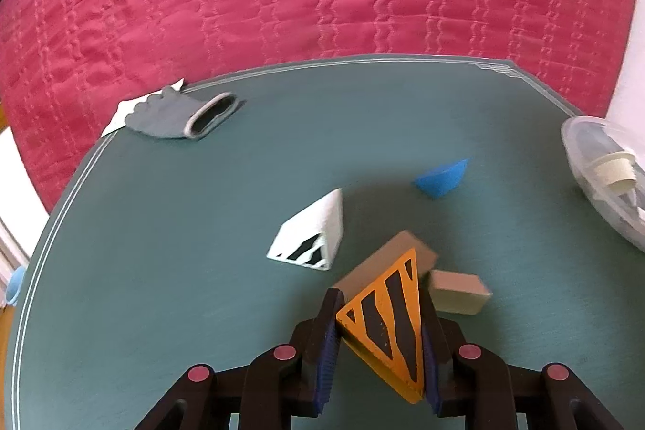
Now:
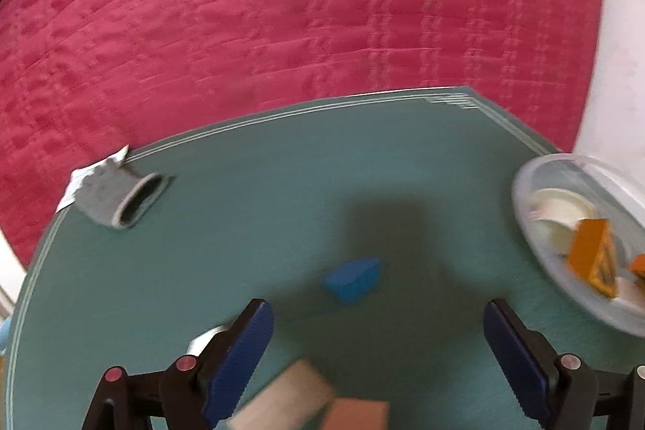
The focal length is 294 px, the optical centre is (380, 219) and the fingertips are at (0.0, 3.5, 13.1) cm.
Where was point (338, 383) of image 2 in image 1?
[440, 253]
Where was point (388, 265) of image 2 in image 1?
[466, 173]
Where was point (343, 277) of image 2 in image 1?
[435, 171]
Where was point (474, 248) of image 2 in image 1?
[529, 175]
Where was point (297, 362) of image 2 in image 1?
[402, 232]
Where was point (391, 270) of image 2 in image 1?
[468, 178]
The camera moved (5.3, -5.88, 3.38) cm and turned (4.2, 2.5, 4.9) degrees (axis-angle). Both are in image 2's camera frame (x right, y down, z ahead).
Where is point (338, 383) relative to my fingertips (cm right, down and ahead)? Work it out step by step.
Match in image 1: (440, 253)
Lens distortion: too large to triangulate
Depth ≈ 14.8 cm
Right of the camera ≈ -2.4 cm
Down from the camera ≈ 9.4 cm
Offset = (right, down, depth) − fingertips = (-2.4, 9.4, 14.8) − (0.0, 3.5, 13.1) = (-2.4, 5.9, 1.7) cm
Between the fingers? no
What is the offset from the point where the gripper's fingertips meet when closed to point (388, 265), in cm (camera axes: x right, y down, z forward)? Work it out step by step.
Match in image 1: (466, 173)
Lens distortion: small
Without the rotation = (466, 173) rotated by (-4.2, -2.5, -4.9) degrees = (448, 189)
Disparity in y = 189 − 265 = -76 px
Pixels from centre = 189 − 219 = -30 px
Depth = (focal length × move down − pixels from centre × move ahead) / disparity = (294 × (-5.88) − (-30) × 3.38) / (-76) = (-1728.72 − (-101.4)) / (-76) = -1627.32 / (-76) = 21.4 cm
Right of the camera = (x − centre x) × depth / focal length = (388 − 380) × 21.4 / 294 = 0.6 cm
Down from the camera = (y − centre y) × depth / focal length = (265 − 219) × 21.4 / 294 = 3.3 cm
Offset = (right, down, depth) − fingertips = (0.6, 3.3, 21.4) − (0.0, 3.5, 13.1) = (0.6, -0.2, 8.3) cm
Between the fingers? no
